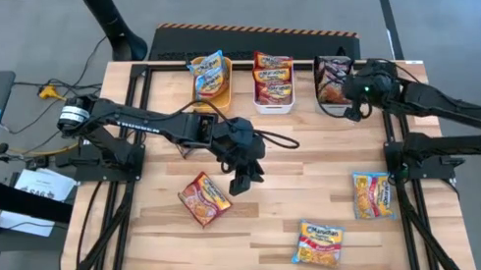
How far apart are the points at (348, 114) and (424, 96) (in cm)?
21.5
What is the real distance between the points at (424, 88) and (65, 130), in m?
0.80
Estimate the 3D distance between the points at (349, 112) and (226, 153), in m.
0.38
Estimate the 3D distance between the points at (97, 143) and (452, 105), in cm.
86.0
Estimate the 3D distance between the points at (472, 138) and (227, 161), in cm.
61.7
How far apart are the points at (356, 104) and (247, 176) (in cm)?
38.7
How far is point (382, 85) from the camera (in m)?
0.75
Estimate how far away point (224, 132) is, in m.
0.68
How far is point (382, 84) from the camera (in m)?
0.75
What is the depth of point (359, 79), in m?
0.77
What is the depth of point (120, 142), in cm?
89.5
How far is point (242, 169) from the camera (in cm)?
77.8
